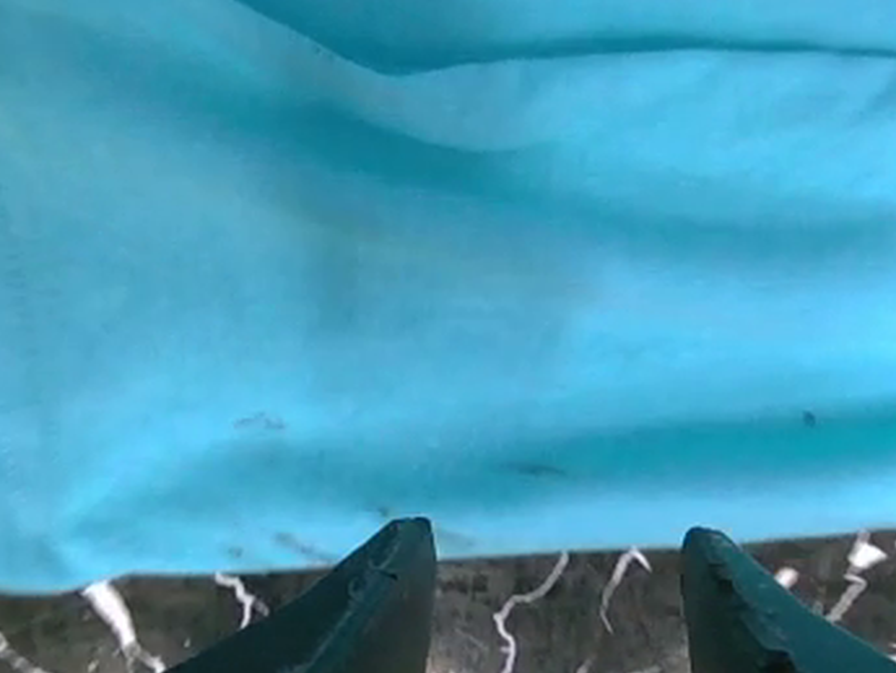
(1) How far forward, along the gripper's axis, is the turquoise cloth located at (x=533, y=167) from the tips of the jaws? (Unit: centimeters) Number only.
Solution: 6.3
(2) In the left-right direction, how far is the turquoise cloth from the fingers? (Unit: centimeters)
Solution: left 0.5
